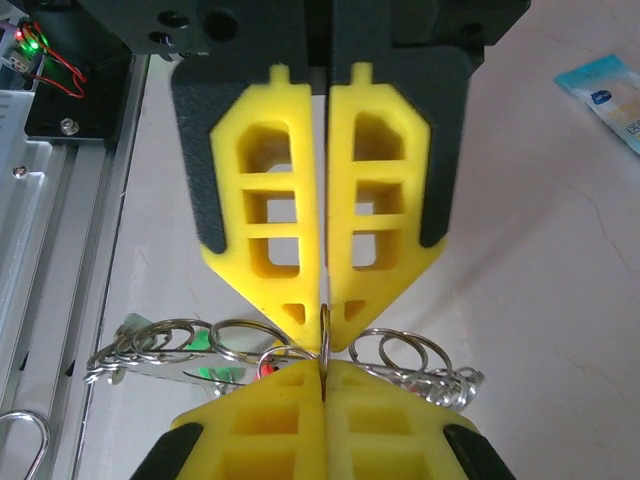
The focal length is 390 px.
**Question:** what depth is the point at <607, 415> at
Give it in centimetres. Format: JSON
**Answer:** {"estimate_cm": 28}

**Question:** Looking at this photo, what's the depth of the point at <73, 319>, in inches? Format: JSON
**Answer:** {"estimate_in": 11}

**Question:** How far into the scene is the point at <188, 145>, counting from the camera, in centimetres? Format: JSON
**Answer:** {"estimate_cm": 8}

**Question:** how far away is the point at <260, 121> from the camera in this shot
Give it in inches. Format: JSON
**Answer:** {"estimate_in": 3}

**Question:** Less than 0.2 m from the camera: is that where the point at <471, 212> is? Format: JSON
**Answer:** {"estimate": false}

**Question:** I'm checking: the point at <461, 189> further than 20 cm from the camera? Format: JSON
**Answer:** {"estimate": true}

